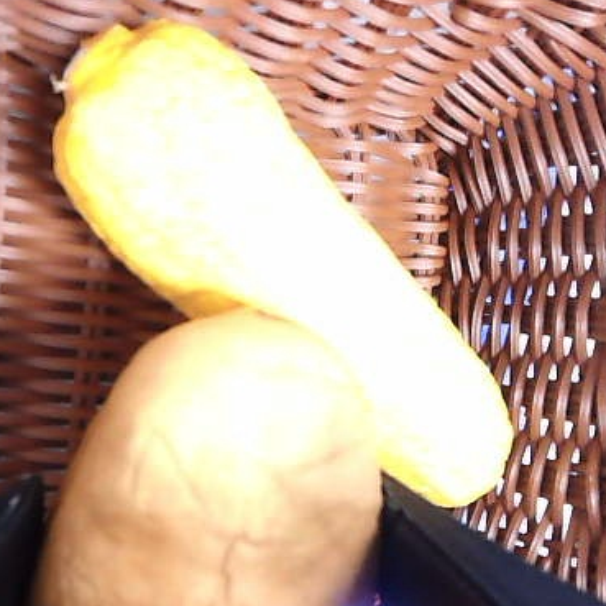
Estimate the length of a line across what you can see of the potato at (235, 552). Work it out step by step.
Actual size ≈ 5.2 cm
Endpoints: (58, 504), (368, 588)
Apparent size = √((368 - 58)² + (588 - 504)²) = 321 px
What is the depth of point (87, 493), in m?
0.116
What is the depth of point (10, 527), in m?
0.112
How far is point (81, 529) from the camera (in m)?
0.115
